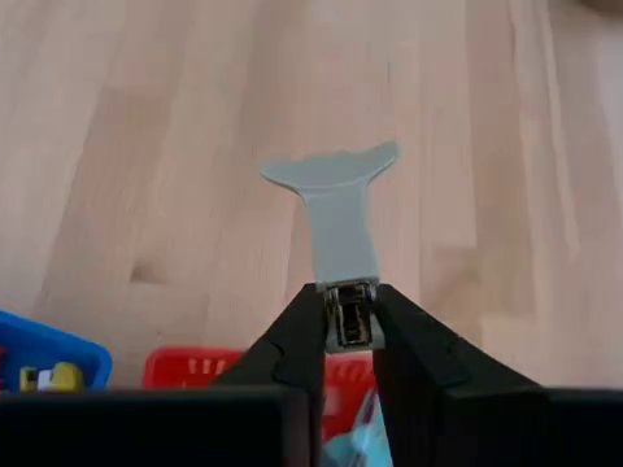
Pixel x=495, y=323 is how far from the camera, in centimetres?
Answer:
30
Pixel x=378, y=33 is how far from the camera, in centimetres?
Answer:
36
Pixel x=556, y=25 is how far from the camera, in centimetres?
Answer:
42
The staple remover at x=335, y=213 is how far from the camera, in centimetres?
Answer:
10
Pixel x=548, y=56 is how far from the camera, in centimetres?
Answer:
40
